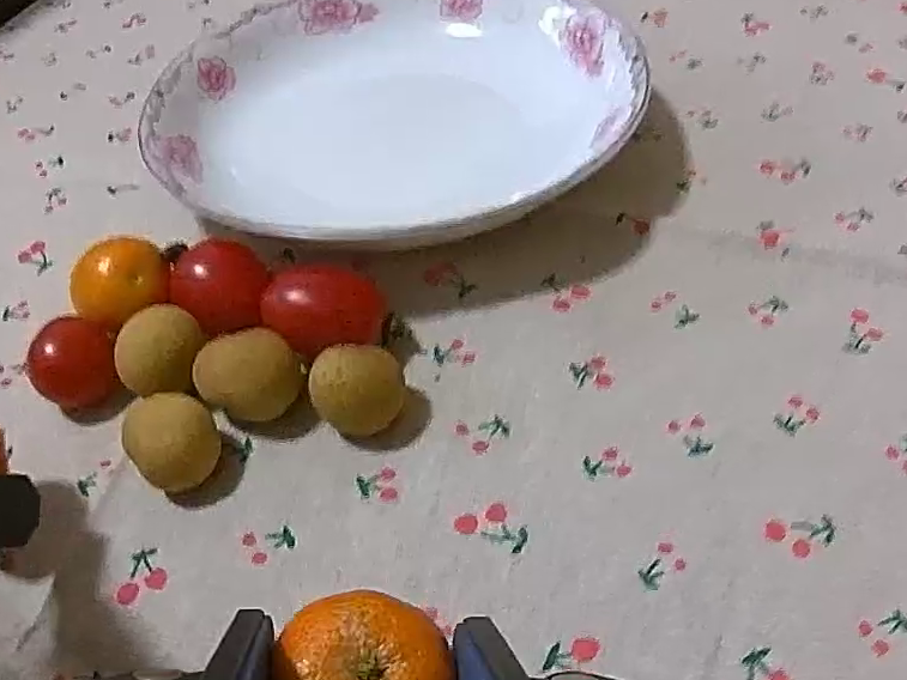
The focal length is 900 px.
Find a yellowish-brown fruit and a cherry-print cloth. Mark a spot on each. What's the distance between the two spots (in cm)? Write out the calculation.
Yellowish-brown fruit: pixel (247, 371), depth ≈ 24.3 cm
Cherry-print cloth: pixel (827, 399), depth ≈ 23.0 cm
Offset across the image ≈ 16.4 cm
Depth offset = 24.3 − 23.0 = 1.3 cm
Straight-line distance = √(offset across the image² + depth offset²) = √(16.4² + 1.3²) = 16.5 cm
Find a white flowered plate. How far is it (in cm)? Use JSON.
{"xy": [413, 107], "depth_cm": 33.5}
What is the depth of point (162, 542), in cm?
24.0
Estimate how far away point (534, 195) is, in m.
0.248
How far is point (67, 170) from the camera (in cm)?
35.5
